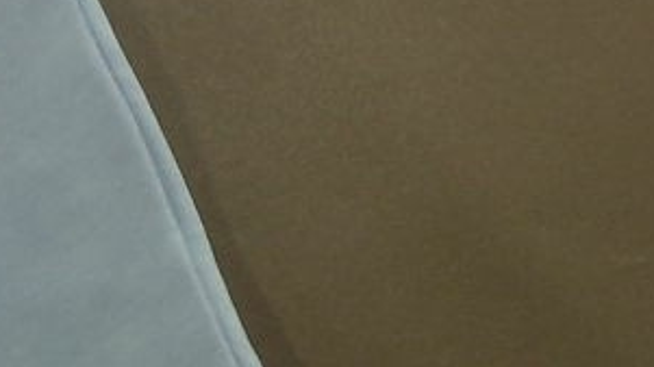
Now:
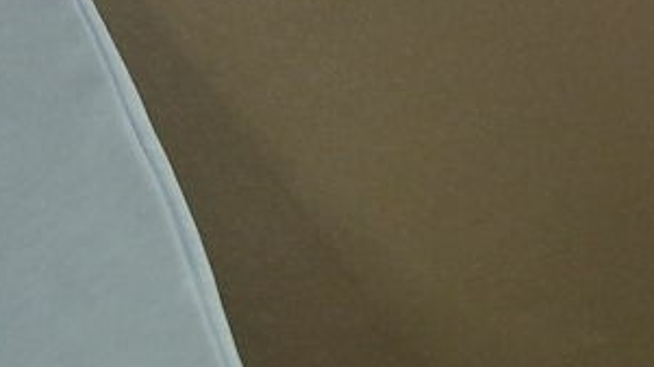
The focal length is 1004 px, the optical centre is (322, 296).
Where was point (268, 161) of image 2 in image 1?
[243, 60]
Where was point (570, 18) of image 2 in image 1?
out of view
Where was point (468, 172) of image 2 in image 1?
[478, 68]
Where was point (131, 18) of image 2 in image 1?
out of view
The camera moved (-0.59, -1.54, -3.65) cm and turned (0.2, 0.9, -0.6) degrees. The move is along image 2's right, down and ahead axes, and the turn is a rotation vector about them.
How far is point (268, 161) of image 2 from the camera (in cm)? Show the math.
Same point in image 1: (243, 60)
Lens distortion: small
Without the rotation = (243, 60) rotated by (-0.2, -0.9, 0.6) degrees = (230, 62)
Disparity in y = 62 - 161 = -99 px
Pixels from centre = 62 - 296 = -234 px
Depth = (focal length * move down - pixels from centre * move ahead) / disparity = (1004 * (-1.54) - (-234) * (-3.65)) / (-99) = (-1546.16 - 854.1) / (-99) = -2400.26 / (-99) = 24.2 cm
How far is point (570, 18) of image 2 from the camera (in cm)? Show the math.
Same point in image 1: out of view, so can't triangulate
Depth by eye ≈ 25.0 cm
